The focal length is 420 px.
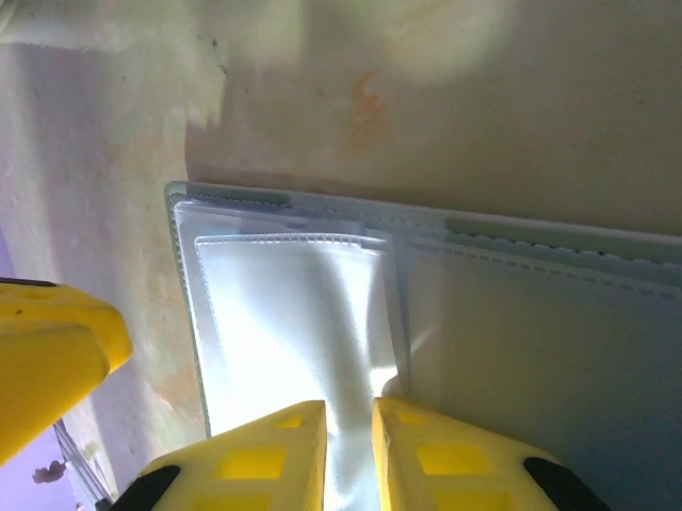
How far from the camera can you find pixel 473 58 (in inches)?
2.52

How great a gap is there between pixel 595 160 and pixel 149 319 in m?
0.195

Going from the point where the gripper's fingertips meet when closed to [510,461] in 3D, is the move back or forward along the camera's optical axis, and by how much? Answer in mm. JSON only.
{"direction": "back", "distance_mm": 30}

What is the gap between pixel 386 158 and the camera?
0.080 metres

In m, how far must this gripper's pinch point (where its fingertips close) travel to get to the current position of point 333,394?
0.011

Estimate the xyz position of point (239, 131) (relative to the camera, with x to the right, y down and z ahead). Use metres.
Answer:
(-0.028, -0.033, 0.110)

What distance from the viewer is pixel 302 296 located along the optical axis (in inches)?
3.90

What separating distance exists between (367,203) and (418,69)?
26mm

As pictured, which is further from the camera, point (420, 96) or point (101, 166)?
point (101, 166)

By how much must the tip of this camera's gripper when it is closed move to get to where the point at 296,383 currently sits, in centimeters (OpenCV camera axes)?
(-1.5, -0.2, 2.0)

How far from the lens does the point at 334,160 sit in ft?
0.294

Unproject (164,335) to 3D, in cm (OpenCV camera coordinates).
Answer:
(-8.2, 3.7, 18.9)

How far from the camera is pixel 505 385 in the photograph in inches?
2.79

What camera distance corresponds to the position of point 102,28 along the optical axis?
0.499 feet

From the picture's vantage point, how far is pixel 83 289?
27.0 centimetres

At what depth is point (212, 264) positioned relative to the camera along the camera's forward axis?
4.83 inches

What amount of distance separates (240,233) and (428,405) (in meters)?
0.062

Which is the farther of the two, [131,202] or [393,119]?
[131,202]

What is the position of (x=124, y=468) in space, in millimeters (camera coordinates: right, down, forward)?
(-180, 174, 336)

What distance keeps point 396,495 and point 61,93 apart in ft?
0.771

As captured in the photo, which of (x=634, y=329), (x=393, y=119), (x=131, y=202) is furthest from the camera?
(x=131, y=202)

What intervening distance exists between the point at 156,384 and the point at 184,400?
34mm

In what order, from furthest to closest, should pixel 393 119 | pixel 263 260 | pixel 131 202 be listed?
pixel 131 202 → pixel 263 260 → pixel 393 119

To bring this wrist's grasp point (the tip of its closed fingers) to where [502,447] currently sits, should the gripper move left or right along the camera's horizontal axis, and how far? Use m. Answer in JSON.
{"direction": "right", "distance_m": 0.024}

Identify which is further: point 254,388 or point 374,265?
point 254,388

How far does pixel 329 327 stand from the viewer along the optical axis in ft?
0.313

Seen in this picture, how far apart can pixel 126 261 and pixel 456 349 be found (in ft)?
0.581
